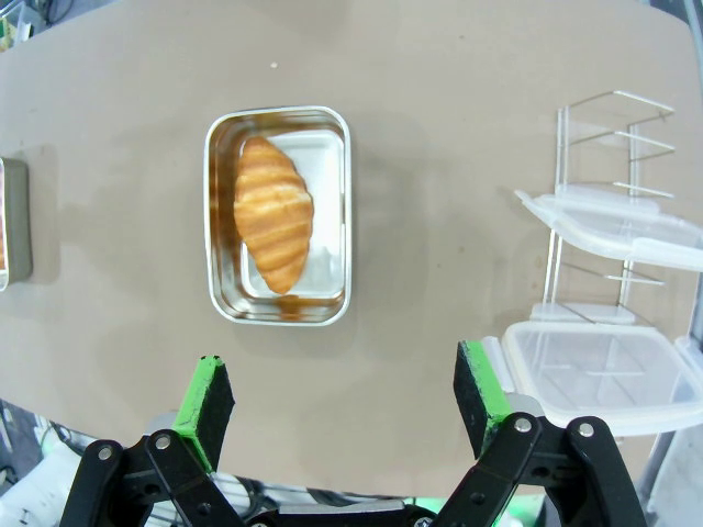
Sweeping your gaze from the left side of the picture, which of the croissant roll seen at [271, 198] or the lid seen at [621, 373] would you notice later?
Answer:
the lid
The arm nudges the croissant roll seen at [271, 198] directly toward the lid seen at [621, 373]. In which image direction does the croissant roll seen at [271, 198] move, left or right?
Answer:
right
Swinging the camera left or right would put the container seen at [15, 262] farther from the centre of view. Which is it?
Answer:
right
